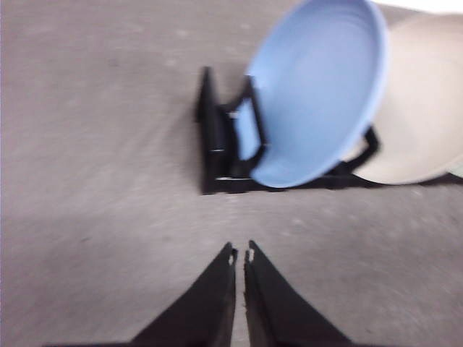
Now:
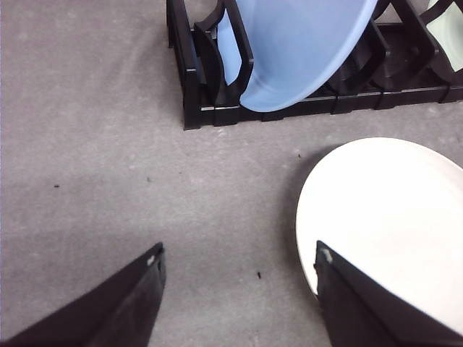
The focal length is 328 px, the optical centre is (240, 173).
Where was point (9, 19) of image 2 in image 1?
[60, 86]
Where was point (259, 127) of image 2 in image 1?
[266, 197]
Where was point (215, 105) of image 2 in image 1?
[232, 176]
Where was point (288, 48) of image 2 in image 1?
[295, 136]
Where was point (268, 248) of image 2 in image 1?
hidden
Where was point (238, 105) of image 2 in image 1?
[251, 177]
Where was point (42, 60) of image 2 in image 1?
[86, 125]
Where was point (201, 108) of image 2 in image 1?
[219, 178]
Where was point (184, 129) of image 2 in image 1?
[202, 194]
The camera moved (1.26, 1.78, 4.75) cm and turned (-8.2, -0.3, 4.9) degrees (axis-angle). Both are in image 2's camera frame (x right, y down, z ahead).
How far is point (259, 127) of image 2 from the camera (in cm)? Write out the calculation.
Match in image 1: (266, 197)
Lens distortion: small
Without the rotation = (266, 197) rotated by (8.2, 0.3, -4.9) degrees = (268, 148)
Shift in y = 148 - 127 = 21 px
Pixels from centre = 148 - 173 = -25 px
Depth = (focal length * move down - pixels from centre * move ahead) / shift = (328 * 1.78 - (-25) * 4.75) / 21 = (583.84 - (-118.75)) / 21 = 702.59 / 21 = 33.5 cm
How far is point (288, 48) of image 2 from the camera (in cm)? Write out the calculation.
Match in image 1: (295, 136)
Lens distortion: small
Without the rotation = (295, 136) rotated by (8.2, 0.3, -4.9) degrees = (293, 83)
Shift in y = 83 - 48 = 35 px
Pixels from centre = 83 - 173 = -90 px
Depth = (focal length * move down - pixels from centre * move ahead) / shift = (328 * 1.78 - (-90) * 4.75) / 35 = (583.84 - (-427.5)) / 35 = 1011.34 / 35 = 28.9 cm
